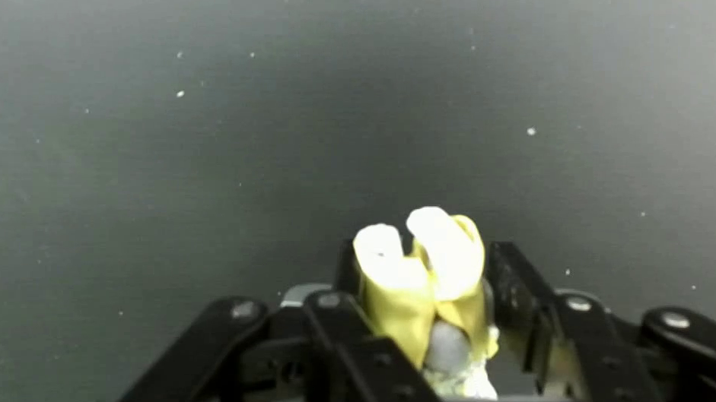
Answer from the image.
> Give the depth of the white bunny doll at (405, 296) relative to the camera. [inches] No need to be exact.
6
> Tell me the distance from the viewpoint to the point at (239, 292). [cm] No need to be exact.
22
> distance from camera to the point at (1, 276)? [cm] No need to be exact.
21
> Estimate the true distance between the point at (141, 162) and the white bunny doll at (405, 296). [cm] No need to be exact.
11
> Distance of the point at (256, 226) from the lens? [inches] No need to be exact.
8
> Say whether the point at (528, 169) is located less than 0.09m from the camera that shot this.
No
